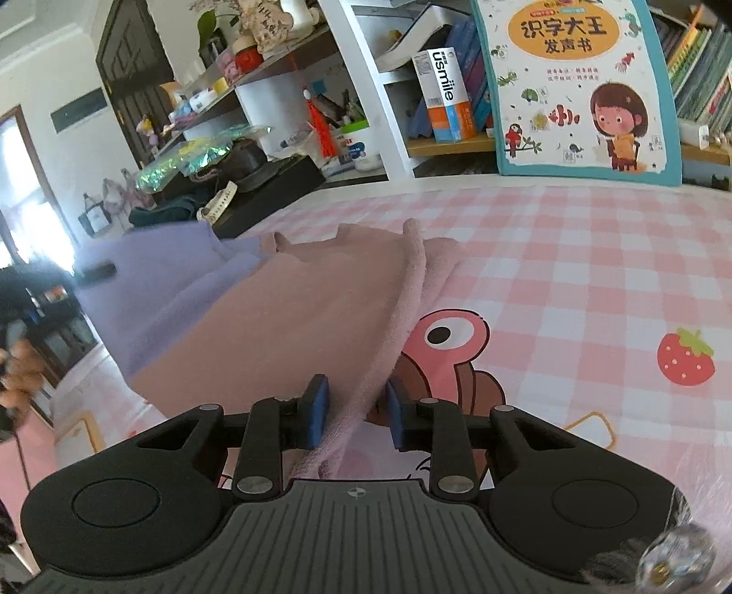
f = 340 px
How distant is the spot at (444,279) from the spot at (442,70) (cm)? 34.0 cm
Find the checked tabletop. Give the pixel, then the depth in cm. (572,283), 18.7 cm
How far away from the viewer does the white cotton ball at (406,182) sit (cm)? Can't see any white cotton ball
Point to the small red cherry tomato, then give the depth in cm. No small red cherry tomato in this image
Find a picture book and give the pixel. (577,82)
